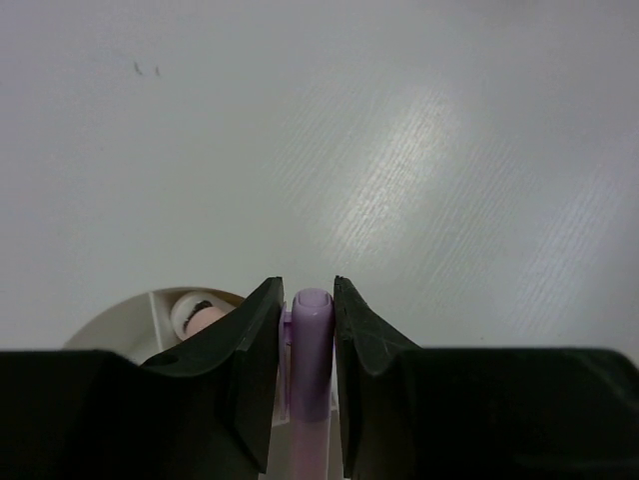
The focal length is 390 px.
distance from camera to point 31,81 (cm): 31.7
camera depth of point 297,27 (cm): 32.2
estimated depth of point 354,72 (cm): 31.2
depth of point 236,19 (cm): 32.4
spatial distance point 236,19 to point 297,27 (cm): 5.2
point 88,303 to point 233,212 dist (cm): 12.2
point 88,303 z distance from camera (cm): 27.9
